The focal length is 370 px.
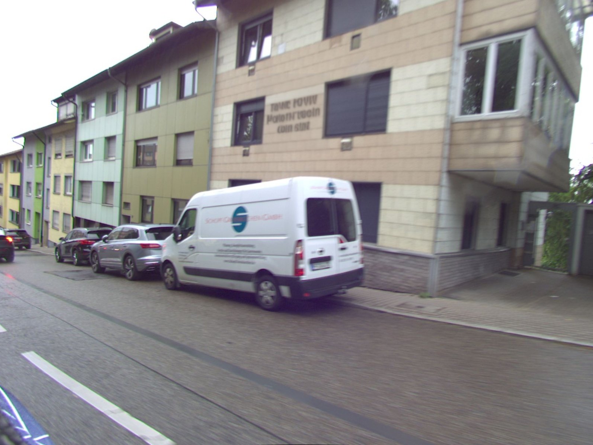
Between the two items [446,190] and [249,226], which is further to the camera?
[446,190]

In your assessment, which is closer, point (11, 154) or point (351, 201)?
point (351, 201)

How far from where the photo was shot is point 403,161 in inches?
338

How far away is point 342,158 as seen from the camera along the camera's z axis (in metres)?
9.81

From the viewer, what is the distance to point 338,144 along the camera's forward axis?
32.7ft

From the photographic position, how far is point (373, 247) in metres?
8.86

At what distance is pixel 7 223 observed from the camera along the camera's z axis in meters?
44.1

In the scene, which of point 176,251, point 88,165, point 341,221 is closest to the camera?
point 341,221

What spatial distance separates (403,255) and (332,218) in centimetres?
218

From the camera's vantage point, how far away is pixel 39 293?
8.85 metres

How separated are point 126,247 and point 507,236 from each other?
12.1 metres

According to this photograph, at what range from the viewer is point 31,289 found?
950 centimetres

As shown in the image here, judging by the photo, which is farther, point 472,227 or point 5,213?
point 5,213

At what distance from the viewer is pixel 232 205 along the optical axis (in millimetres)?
7687

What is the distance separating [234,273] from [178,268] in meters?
2.26

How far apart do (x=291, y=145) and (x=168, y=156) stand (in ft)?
25.9

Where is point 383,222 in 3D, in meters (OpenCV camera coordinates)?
(2.12, 0.01, 8.92)

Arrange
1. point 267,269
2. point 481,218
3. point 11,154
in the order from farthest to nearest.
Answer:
point 11,154 → point 481,218 → point 267,269

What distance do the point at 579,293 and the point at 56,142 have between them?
114ft

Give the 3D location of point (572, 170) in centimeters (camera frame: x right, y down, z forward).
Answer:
(832, -153, 1096)

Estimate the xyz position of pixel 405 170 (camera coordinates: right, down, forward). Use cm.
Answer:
(254, -117, 855)

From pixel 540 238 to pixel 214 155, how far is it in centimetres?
1203

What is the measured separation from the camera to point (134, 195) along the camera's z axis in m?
19.3
